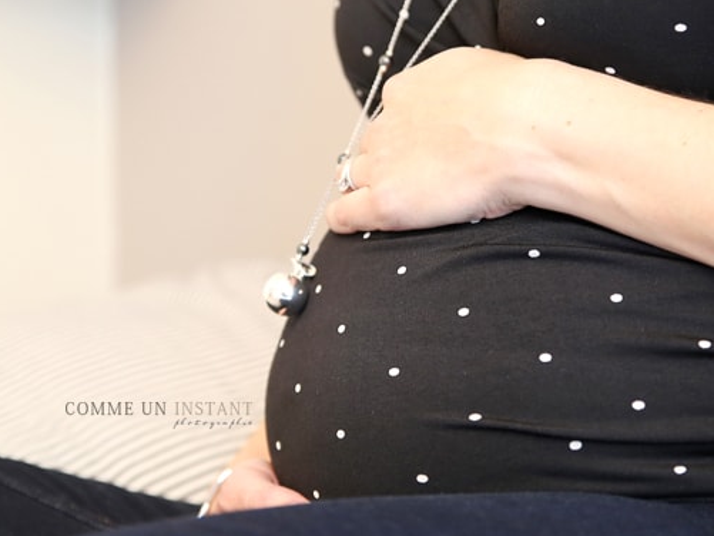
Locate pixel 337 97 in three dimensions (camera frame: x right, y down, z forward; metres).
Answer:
(-0.03, -0.21, 1.65)

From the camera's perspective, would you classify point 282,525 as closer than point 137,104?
Yes

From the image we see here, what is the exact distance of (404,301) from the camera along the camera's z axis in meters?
0.65

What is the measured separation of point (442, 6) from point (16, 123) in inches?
53.1

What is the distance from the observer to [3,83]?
6.52 feet

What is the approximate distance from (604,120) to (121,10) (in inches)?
61.4

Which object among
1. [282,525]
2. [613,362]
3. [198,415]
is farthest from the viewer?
[198,415]

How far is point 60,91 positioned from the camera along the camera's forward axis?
2.04 meters

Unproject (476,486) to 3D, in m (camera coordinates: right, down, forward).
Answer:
(0.06, 0.10, 0.61)

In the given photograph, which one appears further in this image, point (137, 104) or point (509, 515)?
point (137, 104)

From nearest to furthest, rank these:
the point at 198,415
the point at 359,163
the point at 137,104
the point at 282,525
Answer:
the point at 282,525
the point at 359,163
the point at 198,415
the point at 137,104

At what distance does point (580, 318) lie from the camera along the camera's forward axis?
599mm

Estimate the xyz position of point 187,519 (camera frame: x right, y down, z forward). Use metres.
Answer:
(-0.06, 0.09, 0.49)

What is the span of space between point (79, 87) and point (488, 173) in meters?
1.53

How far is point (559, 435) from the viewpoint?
0.59 metres

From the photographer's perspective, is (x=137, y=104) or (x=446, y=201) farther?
(x=137, y=104)

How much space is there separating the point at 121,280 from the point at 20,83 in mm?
352

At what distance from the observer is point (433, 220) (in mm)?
667

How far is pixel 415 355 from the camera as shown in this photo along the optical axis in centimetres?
63

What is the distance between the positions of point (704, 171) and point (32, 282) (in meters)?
1.64

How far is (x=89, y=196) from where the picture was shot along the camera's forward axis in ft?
6.90

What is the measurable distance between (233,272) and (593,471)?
3.07ft

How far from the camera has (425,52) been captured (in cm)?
80
